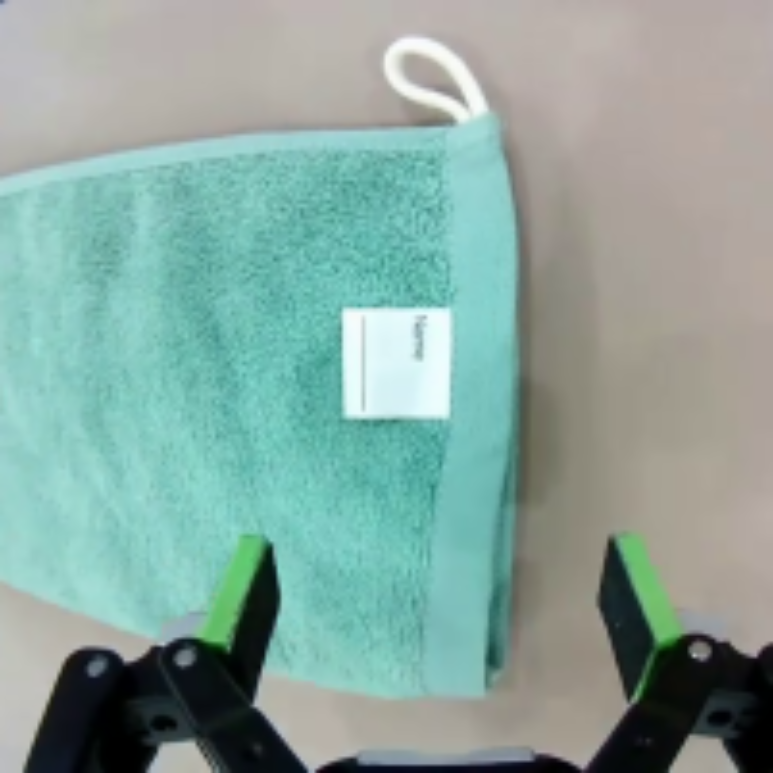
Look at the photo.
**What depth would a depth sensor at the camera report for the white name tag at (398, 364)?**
From where the picture was taken, the white name tag at (398, 364) is about 171mm away.

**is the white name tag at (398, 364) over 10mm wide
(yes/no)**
Yes.

